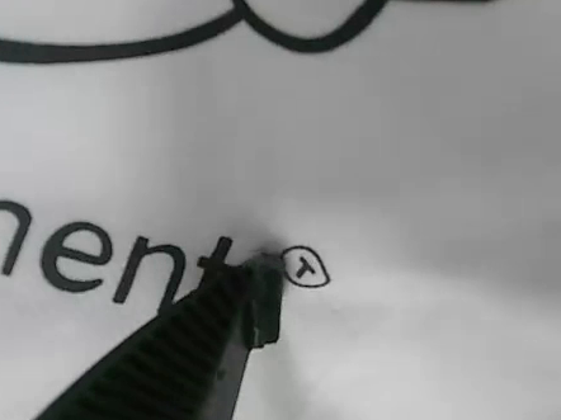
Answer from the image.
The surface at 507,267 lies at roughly 13.5 cm from the camera.
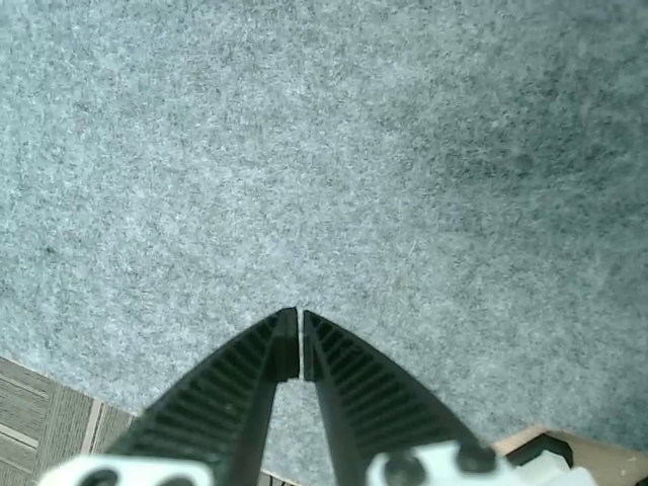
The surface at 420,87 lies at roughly 20.4 cm from the camera.
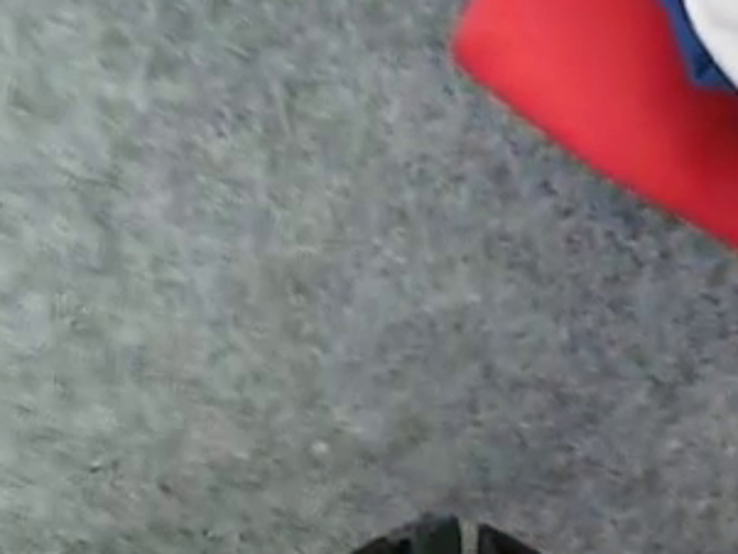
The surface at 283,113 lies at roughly 20.8 cm from the camera.
